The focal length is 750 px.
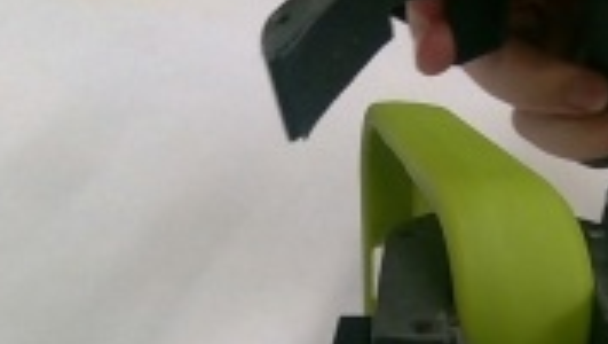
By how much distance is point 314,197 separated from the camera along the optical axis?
1.136ft

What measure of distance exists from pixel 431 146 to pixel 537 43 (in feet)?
0.405

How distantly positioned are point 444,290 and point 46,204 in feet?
0.766

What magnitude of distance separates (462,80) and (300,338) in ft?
0.837

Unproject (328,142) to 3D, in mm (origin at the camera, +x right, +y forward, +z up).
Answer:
(13, 380, 14)

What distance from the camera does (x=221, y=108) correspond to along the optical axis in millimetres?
371

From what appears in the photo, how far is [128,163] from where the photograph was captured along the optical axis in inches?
12.74

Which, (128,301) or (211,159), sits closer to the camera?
(128,301)

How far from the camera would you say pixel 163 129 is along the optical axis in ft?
1.137

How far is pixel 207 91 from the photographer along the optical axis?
37.9cm

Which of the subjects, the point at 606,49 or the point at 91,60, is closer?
the point at 606,49

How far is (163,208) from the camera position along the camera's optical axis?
12.24 inches

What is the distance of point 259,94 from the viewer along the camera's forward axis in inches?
15.36

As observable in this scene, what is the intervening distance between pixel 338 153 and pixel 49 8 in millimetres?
150

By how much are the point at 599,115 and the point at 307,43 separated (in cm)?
9.7

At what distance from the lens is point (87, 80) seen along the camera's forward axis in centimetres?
35.4

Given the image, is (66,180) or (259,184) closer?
(66,180)

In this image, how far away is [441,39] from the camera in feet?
0.643

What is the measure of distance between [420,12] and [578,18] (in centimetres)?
5.1

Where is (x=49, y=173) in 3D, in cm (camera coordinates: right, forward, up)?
(-9.5, 30.5, -0.2)

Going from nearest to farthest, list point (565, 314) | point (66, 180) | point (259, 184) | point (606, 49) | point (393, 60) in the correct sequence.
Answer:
1. point (565, 314)
2. point (606, 49)
3. point (66, 180)
4. point (259, 184)
5. point (393, 60)

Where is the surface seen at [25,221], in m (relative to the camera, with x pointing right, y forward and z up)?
(-0.097, 0.283, -0.019)

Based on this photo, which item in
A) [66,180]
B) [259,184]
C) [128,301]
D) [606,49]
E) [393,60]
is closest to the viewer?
[606,49]
